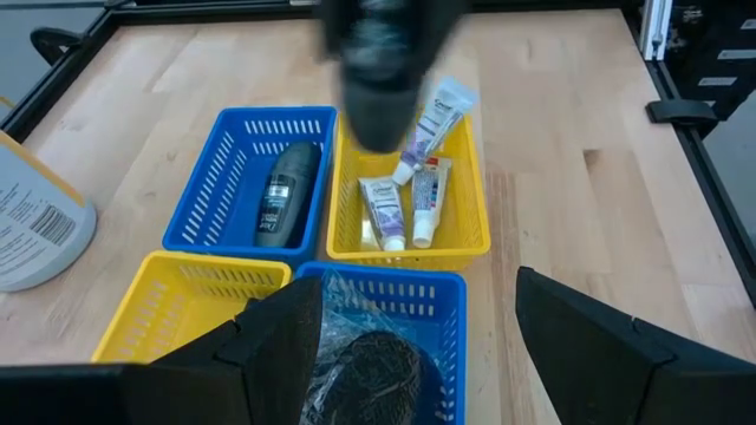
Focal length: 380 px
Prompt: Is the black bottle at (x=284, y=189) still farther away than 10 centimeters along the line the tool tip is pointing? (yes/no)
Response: yes

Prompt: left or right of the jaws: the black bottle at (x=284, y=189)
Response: left

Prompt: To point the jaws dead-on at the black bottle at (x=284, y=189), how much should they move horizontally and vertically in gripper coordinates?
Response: left by 9.3 centimeters, then down by 3.4 centimeters

